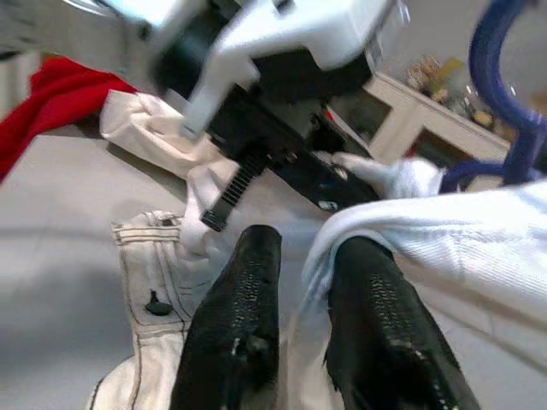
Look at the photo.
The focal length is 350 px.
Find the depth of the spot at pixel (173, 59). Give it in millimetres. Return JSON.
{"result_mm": 139}

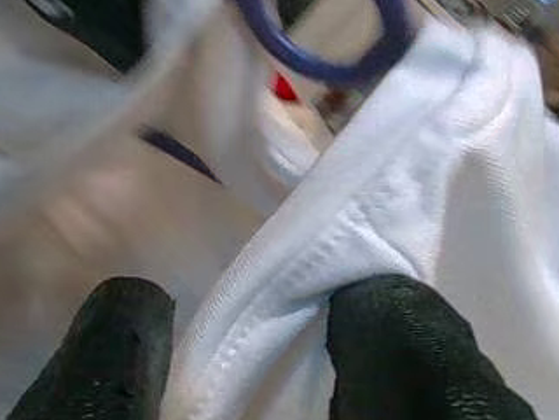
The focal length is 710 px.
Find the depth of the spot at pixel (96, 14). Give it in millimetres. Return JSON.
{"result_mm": 150}

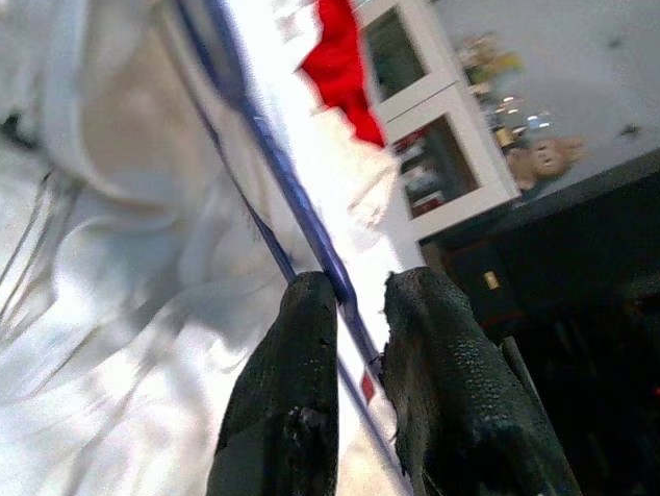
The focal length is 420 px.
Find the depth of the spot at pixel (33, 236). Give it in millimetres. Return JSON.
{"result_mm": 166}

